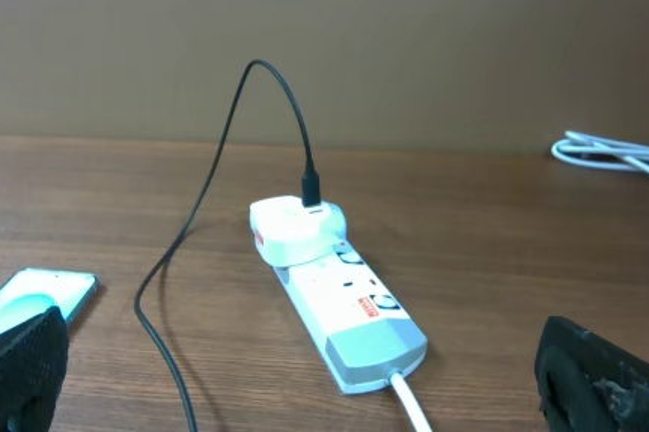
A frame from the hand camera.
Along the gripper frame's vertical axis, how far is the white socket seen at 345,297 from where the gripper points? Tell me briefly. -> You'd move 16.1 centimetres down.
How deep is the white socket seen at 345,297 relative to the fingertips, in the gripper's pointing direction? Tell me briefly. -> 20.2 centimetres from the fingertips.
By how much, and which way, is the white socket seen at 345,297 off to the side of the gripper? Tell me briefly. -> Something like 2.9 centimetres right.
